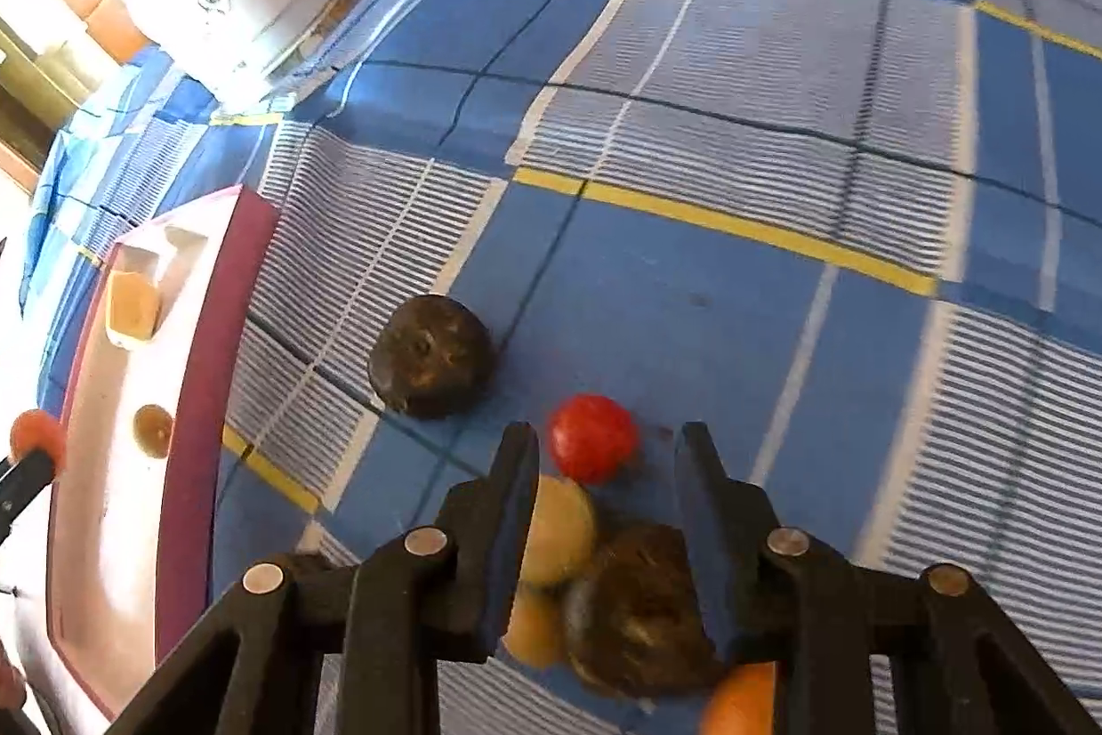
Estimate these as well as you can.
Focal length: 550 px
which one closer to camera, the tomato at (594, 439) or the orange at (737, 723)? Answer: the orange
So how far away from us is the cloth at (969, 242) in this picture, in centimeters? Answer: 15.3 centimeters
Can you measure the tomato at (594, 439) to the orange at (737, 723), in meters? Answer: 0.085 meters
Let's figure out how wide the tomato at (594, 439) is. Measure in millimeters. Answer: 25 millimeters
